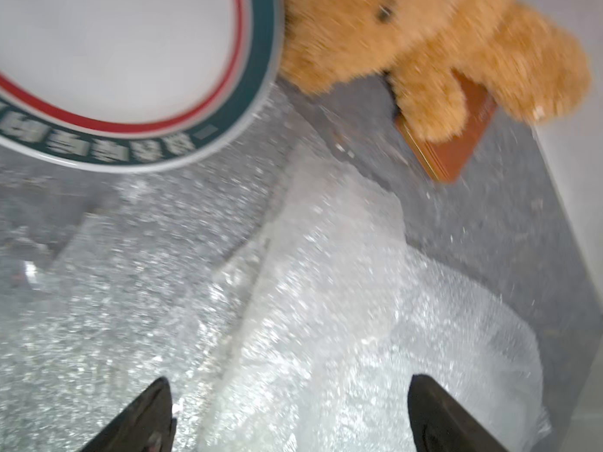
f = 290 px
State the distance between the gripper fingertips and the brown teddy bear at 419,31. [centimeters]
24.3
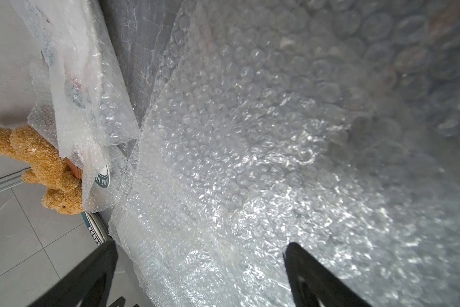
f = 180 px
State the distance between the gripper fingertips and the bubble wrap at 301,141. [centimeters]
8.2
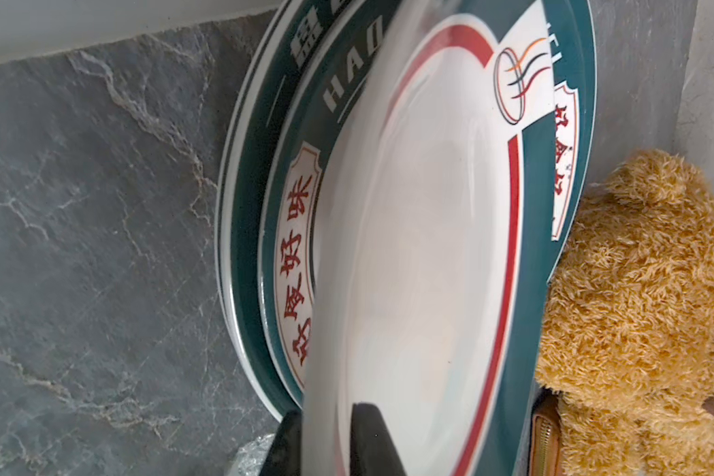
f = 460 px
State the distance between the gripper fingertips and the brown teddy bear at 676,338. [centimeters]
20.1
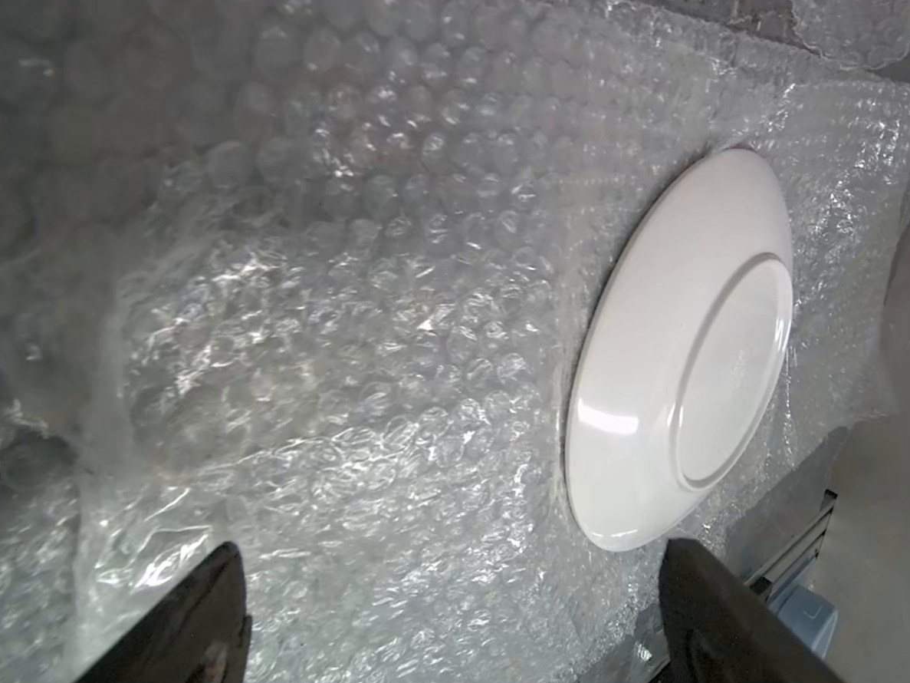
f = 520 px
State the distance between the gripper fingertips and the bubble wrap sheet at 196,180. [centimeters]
8.9
